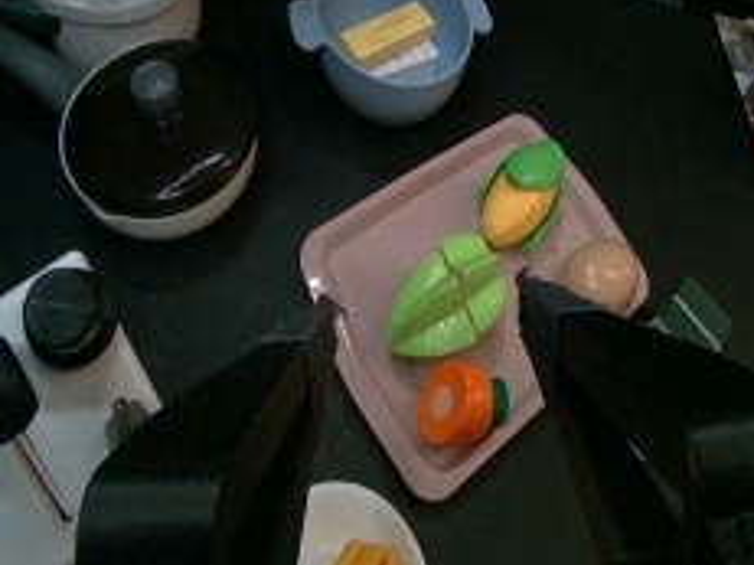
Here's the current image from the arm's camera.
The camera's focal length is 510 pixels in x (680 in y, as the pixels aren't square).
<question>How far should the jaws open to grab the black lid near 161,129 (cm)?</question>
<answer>12.0</answer>
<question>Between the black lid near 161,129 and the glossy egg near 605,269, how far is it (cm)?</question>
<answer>32.1</answer>
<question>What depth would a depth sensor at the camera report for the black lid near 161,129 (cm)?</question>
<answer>33.8</answer>
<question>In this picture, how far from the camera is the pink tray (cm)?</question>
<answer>36.6</answer>
